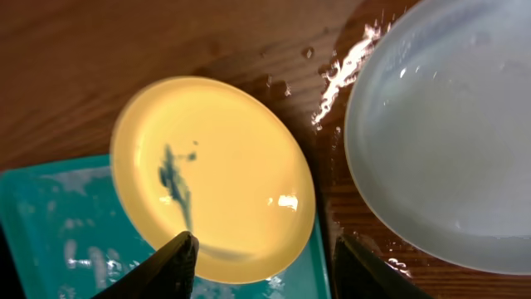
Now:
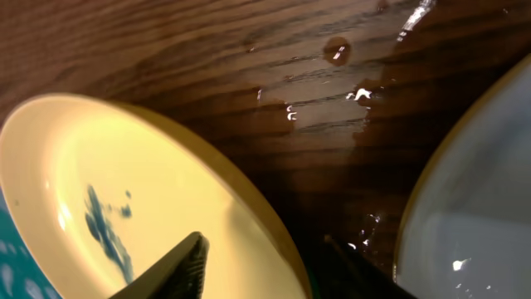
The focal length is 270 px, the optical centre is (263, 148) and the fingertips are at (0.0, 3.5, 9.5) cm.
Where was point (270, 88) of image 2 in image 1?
[275, 75]
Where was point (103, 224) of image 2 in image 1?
[172, 172]
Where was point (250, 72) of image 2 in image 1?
[264, 68]
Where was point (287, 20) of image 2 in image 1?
[281, 40]
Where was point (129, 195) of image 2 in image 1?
[196, 143]
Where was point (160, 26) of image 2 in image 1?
[211, 47]
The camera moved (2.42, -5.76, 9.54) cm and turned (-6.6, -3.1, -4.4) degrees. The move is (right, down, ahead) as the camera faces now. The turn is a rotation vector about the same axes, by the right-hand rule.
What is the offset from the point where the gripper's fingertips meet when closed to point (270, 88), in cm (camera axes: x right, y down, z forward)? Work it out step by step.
Match in image 1: (275, 75)
Lens distortion: small
Without the rotation = (275, 75) rotated by (6.6, 3.1, 4.4) degrees = (297, 42)
Disparity in y = 42 - 88 = -46 px
Pixels from centre = 42 - 148 = -106 px
Depth = (focal length * move down - pixels from centre * move ahead) / disparity = (270 * (-5.76) - (-106) * 9.54) / (-46) = (-1555.2 - (-1011.24)) / (-46) = -543.96 / (-46) = 11.8 cm
Right of the camera = (x - centre x) * depth / focal length = (270 - 263) * 11.8 / 270 = 0.3 cm
Down from the camera = (y - centre y) * depth / focal length = (88 - 148) * 11.8 / 270 = -2.6 cm
From the fingertips = (right, down, depth) - fingertips = (0.3, -2.6, 11.8) - (0.0, 3.5, 9.5) = (0.3, -6.1, 2.3) cm
Between the fingers? no
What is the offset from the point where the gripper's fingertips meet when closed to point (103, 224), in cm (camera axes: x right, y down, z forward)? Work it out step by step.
Match in image 1: (172, 172)
Lens distortion: small
Without the rotation = (172, 172) rotated by (6.6, 3.1, 4.4) degrees = (188, 134)
Disparity in y = 134 - 224 = -90 px
Pixels from centre = 134 - 148 = -14 px
Depth = (focal length * move down - pixels from centre * move ahead) / disparity = (270 * (-5.76) - (-14) * 9.54) / (-90) = (-1555.2 - (-133.56)) / (-90) = -1421.64 / (-90) = 15.8 cm
Right of the camera = (x - centre x) * depth / focal length = (103 - 263) * 15.8 / 270 = -9.4 cm
Down from the camera = (y - centre y) * depth / focal length = (224 - 148) * 15.8 / 270 = 4.4 cm
From the fingertips = (right, down, depth) - fingertips = (-9.4, 4.4, 15.8) - (0.0, 3.5, 9.5) = (-9.4, 0.9, 6.3) cm
Between the fingers? no
